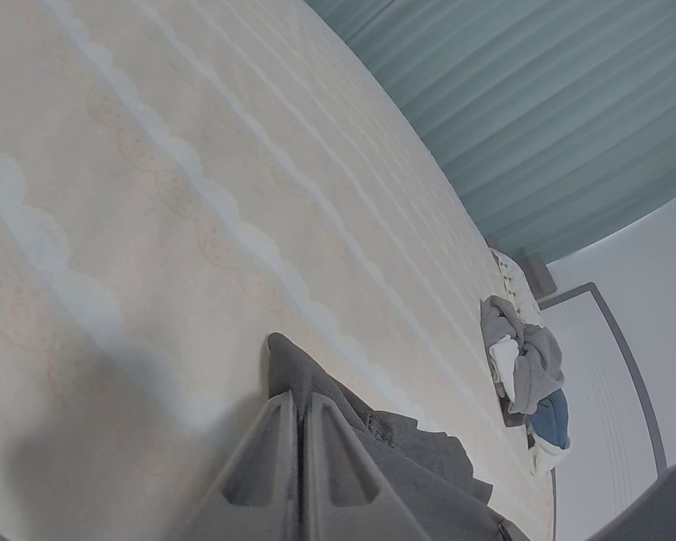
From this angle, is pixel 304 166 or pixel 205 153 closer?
pixel 205 153

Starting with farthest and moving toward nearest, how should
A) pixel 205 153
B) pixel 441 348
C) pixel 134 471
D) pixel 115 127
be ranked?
pixel 441 348, pixel 205 153, pixel 115 127, pixel 134 471

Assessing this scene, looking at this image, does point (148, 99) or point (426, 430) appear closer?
point (148, 99)

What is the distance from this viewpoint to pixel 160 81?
118 millimetres

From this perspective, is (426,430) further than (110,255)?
Yes

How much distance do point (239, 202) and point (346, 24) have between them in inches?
56.27

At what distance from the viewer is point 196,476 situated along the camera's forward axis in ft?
0.229

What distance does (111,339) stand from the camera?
0.067m

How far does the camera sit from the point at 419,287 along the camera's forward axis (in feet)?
0.928

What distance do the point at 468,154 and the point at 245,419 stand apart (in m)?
1.548

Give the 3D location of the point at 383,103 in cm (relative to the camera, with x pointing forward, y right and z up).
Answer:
(73.1, 14.8, 49.0)

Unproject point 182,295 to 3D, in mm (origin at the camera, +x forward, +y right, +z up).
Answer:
(92, -58, -10)

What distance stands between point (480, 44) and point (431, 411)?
4.850 ft

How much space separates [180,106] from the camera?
12.3cm

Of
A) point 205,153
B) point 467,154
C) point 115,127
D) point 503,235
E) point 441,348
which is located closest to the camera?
point 115,127

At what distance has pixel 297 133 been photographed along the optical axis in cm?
21.5

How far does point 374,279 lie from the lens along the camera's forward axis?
213mm

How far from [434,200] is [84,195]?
23.94 inches

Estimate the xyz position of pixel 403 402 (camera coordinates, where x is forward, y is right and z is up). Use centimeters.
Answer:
(18.0, 4.7, -9.2)

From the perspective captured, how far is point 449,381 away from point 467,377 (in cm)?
6.4

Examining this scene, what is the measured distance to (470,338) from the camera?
37.7cm

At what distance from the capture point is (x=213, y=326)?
98 mm

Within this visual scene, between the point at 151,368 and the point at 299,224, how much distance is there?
0.117 m
